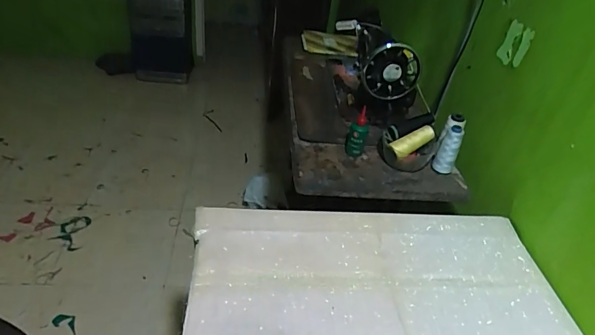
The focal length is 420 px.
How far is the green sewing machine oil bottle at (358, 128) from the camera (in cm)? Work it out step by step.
Edge pixels: (365, 105), (351, 157)
Real size ≈ 12.1 cm
Size in the image = √((365 − 351)² + (157 − 105)²) = 54 px
Depth = focal length × real size ÷ size in the image = 420 × 12.1 ÷ 54 = 94.1 cm
